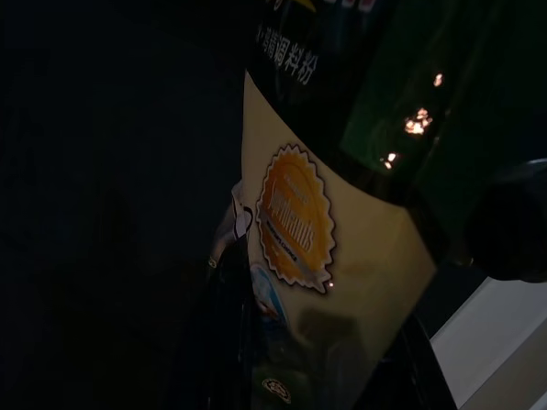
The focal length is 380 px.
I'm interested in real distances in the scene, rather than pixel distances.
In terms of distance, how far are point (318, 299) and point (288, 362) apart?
0.051 feet

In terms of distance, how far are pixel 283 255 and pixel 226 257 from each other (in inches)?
0.76

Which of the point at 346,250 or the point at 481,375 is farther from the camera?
the point at 481,375

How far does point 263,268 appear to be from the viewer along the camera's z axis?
0.228 ft

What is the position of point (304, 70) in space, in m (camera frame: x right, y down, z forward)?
(0.005, -0.022, 0.061)

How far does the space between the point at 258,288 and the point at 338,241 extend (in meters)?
0.020

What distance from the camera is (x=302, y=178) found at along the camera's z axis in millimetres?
62

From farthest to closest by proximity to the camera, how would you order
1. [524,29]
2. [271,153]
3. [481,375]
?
[481,375] > [271,153] > [524,29]

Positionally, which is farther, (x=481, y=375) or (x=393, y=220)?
(x=481, y=375)

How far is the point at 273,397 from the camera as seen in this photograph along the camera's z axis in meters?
0.073

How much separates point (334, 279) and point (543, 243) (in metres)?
0.196

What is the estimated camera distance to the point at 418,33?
50 mm

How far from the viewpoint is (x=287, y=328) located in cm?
6.7

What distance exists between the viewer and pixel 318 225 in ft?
0.199

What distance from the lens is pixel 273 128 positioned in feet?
0.220

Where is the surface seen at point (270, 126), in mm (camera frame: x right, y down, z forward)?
(-1, -14, 68)

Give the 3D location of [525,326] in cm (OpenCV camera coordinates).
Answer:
(52.5, 25.3, 77.2)

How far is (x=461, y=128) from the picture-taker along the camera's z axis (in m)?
0.051

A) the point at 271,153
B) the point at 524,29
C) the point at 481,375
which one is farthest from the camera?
the point at 481,375

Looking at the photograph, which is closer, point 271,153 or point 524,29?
point 524,29

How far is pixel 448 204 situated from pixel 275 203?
0.028 m

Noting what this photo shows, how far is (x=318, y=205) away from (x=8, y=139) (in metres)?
0.500

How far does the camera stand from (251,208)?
0.074m
